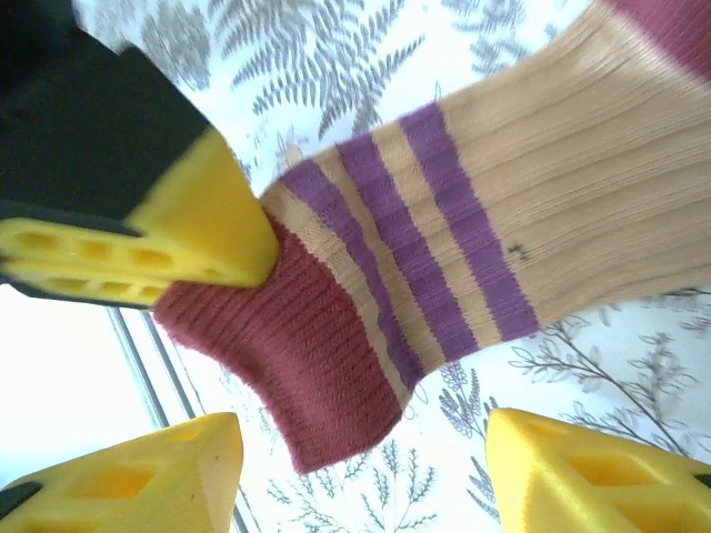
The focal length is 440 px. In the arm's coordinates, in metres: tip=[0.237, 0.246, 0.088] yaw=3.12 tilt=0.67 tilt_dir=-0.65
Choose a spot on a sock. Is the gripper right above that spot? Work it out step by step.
Sock: pixel (541, 194)
Where the gripper would land: (467, 357)
Gap right in the image ≈ 0.024 m
Gap up in the image ≈ 0.055 m
Image right, in the arm's axes = (cos(yaw), sin(yaw)) = (cos(3.12), sin(3.12)) = (-1.000, 0.022)
Image up, in the arm's axes = (-sin(yaw), cos(yaw)) = (-0.022, -1.000)
Move = gap right × image right + gap up × image up = 0.024 × (-1.000, 0.022) + 0.055 × (-0.022, -1.000) = (-0.025, -0.054) m
Target = tip + move = (0.237, 0.246) + (-0.025, -0.054) = (0.212, 0.192) m
Length of the move = √((-0.025)² + (-0.054)²) = 0.060 m
Lined up (within 0.02 m)? 0.060 ≥ 0.02, so no
